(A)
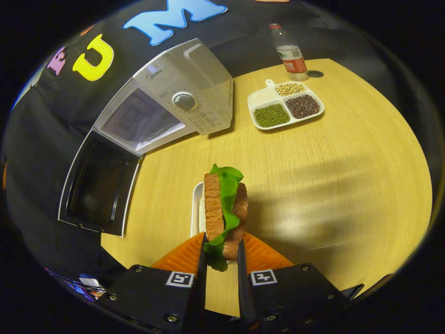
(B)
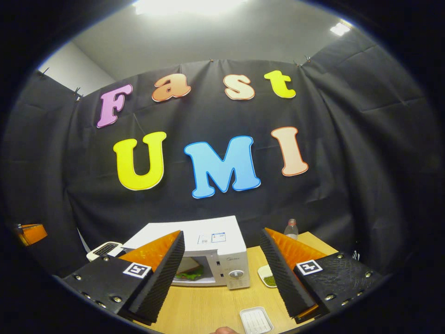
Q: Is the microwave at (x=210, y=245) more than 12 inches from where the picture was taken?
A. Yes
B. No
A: A.
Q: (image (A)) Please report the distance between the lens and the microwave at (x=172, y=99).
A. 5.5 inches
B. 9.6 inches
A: B.
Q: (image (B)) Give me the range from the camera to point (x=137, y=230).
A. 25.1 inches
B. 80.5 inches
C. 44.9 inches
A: A.
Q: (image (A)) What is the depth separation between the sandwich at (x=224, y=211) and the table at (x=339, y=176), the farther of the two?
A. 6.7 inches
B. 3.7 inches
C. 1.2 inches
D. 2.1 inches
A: D.
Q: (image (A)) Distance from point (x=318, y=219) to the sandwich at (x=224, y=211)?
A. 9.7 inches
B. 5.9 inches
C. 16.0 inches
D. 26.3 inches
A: B.
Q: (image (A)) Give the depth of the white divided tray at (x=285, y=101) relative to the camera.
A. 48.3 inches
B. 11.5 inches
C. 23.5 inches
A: B.
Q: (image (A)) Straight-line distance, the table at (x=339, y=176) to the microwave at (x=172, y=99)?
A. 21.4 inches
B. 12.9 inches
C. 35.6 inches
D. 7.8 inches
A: B.
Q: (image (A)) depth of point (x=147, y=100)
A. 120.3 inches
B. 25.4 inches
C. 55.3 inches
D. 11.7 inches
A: D.
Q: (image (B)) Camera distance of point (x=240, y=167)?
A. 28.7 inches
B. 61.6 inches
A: A.
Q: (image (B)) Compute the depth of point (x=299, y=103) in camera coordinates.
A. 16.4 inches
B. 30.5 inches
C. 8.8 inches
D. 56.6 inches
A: B.
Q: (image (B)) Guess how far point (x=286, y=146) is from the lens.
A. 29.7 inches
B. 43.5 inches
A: A.
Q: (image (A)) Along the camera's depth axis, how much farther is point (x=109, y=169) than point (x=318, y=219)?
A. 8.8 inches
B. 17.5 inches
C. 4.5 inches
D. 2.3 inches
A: A.
